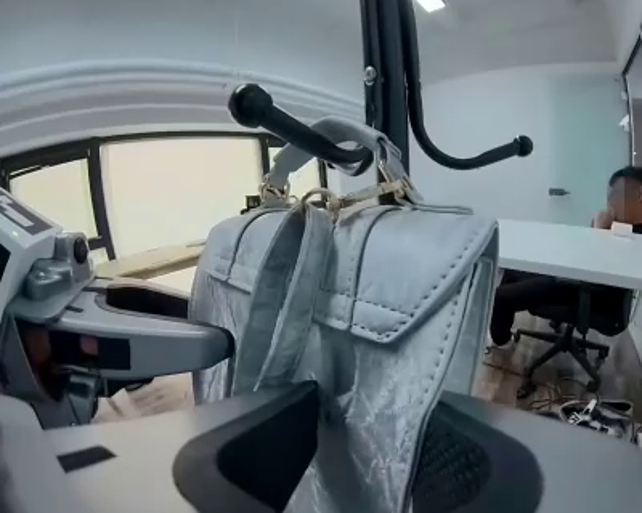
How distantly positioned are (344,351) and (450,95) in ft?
12.158

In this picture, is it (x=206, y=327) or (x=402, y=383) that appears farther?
(x=206, y=327)

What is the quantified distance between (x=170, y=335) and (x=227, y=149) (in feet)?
9.489

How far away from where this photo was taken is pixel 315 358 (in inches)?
3.90

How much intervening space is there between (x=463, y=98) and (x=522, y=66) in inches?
33.46

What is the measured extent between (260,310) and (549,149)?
3.315m

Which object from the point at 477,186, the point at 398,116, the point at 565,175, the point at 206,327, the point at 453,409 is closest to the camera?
the point at 453,409

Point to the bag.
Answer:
(361, 315)

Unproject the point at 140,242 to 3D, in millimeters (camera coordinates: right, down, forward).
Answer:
(-1743, -145, 2133)

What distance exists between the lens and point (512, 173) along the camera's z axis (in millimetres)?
2251

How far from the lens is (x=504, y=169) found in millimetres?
2310

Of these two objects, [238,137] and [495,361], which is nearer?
[495,361]

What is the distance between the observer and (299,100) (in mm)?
2341

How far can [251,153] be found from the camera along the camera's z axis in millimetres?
2733

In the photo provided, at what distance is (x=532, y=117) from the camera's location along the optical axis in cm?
193.3

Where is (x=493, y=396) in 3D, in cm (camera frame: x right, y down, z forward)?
(92.2, 77.4, 99.5)

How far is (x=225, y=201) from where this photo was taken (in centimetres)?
263.6

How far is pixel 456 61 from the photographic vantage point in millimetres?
2392
